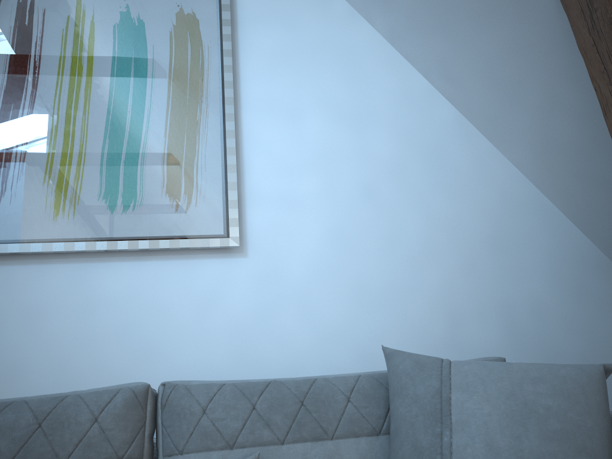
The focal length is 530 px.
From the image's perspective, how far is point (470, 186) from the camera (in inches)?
88.5

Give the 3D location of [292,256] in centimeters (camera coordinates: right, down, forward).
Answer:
(-5, 10, 204)

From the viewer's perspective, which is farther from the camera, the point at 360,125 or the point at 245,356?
the point at 360,125

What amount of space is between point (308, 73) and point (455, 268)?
1.02 m

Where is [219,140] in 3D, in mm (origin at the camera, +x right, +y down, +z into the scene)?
(-338, -347, 2073)

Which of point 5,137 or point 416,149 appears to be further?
point 416,149

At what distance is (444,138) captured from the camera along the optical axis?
229cm

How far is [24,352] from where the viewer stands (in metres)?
1.79

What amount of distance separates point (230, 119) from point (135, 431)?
1263mm

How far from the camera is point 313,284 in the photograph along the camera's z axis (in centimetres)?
202

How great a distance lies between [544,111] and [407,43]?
25.7 inches

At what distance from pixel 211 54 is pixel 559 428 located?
181 cm

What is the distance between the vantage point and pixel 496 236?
221 cm

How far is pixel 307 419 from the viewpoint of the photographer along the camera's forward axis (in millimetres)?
1266

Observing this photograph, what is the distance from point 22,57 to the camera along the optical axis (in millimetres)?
2025

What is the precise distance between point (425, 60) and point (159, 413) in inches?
69.5

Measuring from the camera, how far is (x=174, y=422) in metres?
1.25

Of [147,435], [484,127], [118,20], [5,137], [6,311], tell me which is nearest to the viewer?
[147,435]

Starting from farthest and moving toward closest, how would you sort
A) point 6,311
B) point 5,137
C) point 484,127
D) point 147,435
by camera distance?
point 484,127 > point 5,137 > point 6,311 > point 147,435

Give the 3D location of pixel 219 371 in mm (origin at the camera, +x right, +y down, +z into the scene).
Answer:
(-307, 504, 1882)

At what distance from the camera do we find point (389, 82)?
2.32 meters

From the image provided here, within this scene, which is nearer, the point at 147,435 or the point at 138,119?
the point at 147,435

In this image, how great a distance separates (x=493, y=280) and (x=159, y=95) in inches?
60.1
